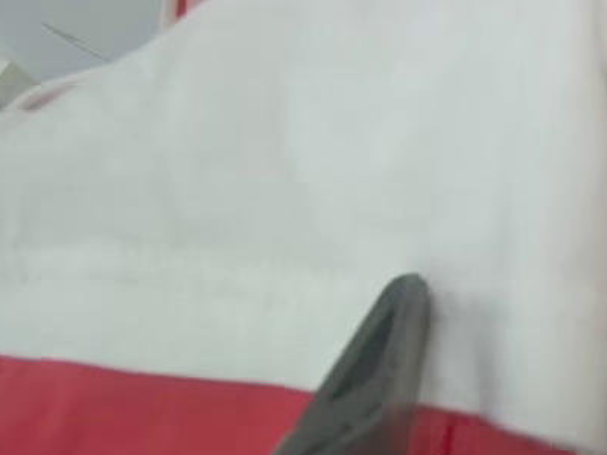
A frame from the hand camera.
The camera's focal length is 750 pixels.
Depth of the point at (76, 204) from the viewer? [inches] No need to be exact. Just the number.
6
How much distance separates the camera from the point at (79, 292)? [inches] No need to be exact. Just the number.
6
Tell me the distance from the viewpoint to the point at (108, 187). [inches] No need to be exact. Just the number.
6
Is the point at (96, 212) more than 3 inches from where the picture was taken? Answer yes or no.
Yes
is the camera less than 4 inches away from the point at (35, 186)
Answer yes or no.
No
How far does the camera sit from the point at (28, 265)? [inches] No need to be exact. Just the number.
6
Is the point at (37, 155) less than 2.7 inches out from the lens? Answer yes or no.
No
What is the direct line distance between the point at (108, 187) and the point at (28, 265)? [inches] No need to be exact. Just the number.
1
